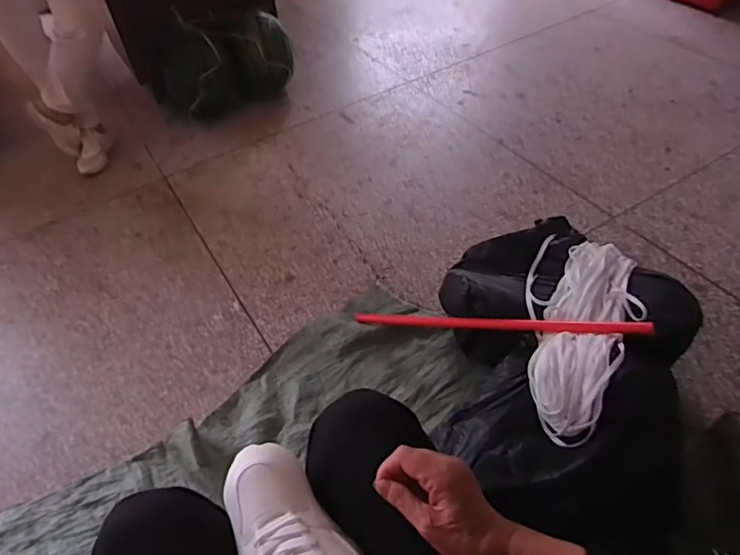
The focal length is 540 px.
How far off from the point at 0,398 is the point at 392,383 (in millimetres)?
855

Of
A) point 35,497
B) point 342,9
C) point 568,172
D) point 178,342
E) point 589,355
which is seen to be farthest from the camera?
point 342,9

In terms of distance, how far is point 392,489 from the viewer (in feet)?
1.62

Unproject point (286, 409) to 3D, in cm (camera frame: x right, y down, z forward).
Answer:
(-17.3, 27.3, 111.5)

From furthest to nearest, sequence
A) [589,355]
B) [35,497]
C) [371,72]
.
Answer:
[371,72] > [35,497] > [589,355]

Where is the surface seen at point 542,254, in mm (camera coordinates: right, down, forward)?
(368, -49, 1145)

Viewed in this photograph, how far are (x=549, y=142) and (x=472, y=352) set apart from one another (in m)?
0.94

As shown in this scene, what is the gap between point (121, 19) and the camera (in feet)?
5.90

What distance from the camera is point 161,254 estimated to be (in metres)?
1.48

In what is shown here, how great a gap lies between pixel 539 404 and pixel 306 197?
0.97 metres

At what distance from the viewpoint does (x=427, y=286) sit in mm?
1341

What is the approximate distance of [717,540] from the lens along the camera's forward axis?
81.7cm

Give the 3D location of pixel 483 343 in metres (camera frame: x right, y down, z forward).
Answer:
(0.232, 0.134, 1.096)

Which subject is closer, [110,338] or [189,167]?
[110,338]

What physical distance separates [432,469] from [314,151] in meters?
1.42

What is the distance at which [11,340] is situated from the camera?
1.28 metres

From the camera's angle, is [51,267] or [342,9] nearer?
[51,267]

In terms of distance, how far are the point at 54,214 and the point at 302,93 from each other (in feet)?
3.15

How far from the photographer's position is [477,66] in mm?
2184

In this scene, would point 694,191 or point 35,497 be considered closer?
point 35,497

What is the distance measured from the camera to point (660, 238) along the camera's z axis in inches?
55.73

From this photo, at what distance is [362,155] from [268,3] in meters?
0.78

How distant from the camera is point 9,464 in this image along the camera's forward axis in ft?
3.55
